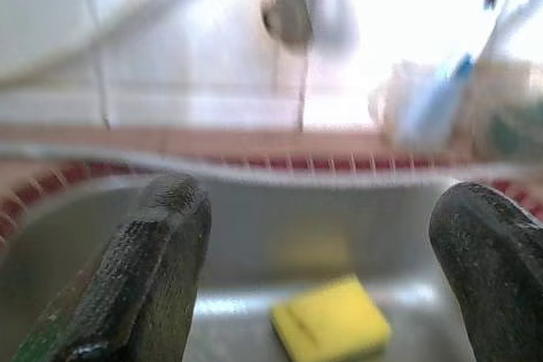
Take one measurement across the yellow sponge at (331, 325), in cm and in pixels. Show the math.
Physical span ≈ 10.0 cm
Opposite edges: (281, 344), (378, 308)
Apparent span = √((378 − 281)² + (344 − 308)²) = 103 px
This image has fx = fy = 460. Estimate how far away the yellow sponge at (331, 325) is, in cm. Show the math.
Depth = focal length × physical span ÷ apparent span = 460 × 10.0 ÷ 103 = 44.7 cm
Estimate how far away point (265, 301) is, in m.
0.446
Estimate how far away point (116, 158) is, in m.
0.379
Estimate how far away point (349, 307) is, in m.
0.435
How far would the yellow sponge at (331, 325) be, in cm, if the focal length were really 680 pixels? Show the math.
Depth = focal length × physical span ÷ apparent span = 680 × 10.0 ÷ 103 = 66.0 cm
